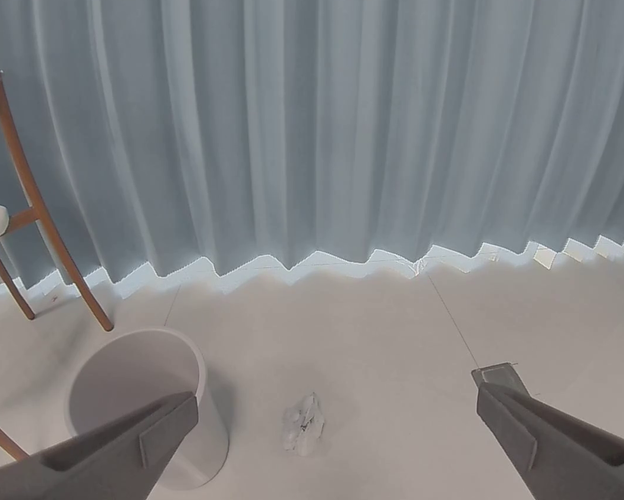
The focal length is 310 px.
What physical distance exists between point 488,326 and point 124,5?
1.236m

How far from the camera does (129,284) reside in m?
0.969

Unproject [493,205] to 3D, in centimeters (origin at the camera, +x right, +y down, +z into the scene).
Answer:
(55.5, -13.9, 83.9)

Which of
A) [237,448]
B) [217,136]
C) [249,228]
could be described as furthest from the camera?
[249,228]

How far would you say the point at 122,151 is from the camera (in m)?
0.697

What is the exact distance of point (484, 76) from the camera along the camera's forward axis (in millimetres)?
625

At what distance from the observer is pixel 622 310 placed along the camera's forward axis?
2.401 ft

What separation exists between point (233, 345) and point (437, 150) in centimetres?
73.9

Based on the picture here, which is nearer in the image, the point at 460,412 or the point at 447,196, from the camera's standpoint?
the point at 460,412

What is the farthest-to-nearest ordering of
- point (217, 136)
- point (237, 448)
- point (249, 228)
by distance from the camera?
1. point (249, 228)
2. point (217, 136)
3. point (237, 448)

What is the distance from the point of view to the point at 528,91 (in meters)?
0.624

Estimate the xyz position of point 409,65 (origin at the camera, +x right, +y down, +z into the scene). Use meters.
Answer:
(0.223, -0.436, 0.630)

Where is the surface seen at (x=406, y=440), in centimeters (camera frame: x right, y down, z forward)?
(19.0, 39.7, 55.6)

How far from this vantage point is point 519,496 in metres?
0.410

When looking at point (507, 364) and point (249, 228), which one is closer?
point (507, 364)

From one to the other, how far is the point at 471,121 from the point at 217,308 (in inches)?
34.53

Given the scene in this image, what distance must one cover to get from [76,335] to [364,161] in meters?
0.970

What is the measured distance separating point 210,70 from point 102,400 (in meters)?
0.703

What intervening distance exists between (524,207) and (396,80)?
0.566 meters

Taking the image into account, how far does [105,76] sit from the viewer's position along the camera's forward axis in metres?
0.572

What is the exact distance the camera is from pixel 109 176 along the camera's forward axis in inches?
31.04

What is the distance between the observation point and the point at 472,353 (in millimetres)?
720
